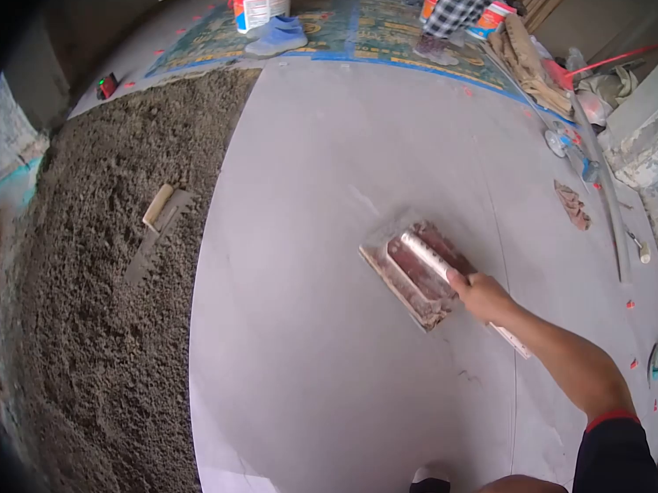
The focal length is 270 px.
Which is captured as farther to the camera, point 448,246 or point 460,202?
point 460,202

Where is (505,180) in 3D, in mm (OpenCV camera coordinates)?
(536, -212, 688)

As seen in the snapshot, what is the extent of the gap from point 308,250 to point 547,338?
47.7 cm

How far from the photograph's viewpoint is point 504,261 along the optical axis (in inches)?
23.04

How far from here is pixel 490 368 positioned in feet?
1.589

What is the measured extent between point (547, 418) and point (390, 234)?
668 mm

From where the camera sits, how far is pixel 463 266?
47.8 cm

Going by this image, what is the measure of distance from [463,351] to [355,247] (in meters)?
0.332

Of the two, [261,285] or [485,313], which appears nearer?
[485,313]

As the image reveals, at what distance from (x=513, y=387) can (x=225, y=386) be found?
65.4 centimetres

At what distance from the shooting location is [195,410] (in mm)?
443

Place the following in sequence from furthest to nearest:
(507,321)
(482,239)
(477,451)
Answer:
(482,239), (477,451), (507,321)

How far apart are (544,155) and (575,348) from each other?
865mm

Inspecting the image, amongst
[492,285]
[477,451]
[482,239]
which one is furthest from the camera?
[482,239]

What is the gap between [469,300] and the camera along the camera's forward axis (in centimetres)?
37.0

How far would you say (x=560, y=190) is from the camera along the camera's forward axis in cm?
67.5

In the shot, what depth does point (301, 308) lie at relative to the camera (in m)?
0.536

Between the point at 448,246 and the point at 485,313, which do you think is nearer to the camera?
the point at 485,313

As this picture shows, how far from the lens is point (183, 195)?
63.3 cm

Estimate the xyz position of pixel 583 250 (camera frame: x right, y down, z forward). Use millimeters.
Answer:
(826, 3, 592)

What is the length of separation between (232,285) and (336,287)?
222 mm

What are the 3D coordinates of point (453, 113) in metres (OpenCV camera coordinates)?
(0.415, -0.476, 0.787)

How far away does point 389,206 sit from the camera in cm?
63.4
